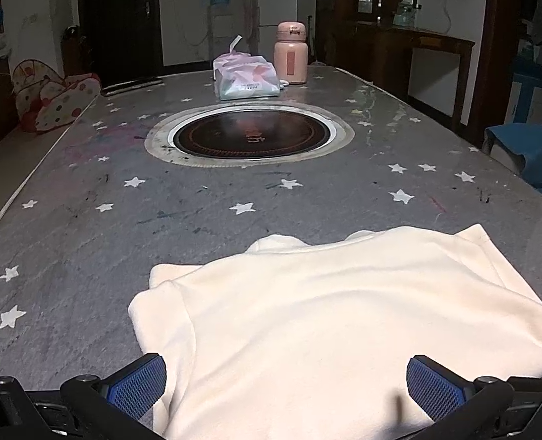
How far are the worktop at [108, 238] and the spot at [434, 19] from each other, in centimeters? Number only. 296
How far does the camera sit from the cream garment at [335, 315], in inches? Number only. 8
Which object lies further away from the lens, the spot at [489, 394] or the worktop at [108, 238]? worktop at [108, 238]
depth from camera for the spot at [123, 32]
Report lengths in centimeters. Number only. 401
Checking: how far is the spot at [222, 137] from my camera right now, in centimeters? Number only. 55
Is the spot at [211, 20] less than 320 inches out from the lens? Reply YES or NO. YES
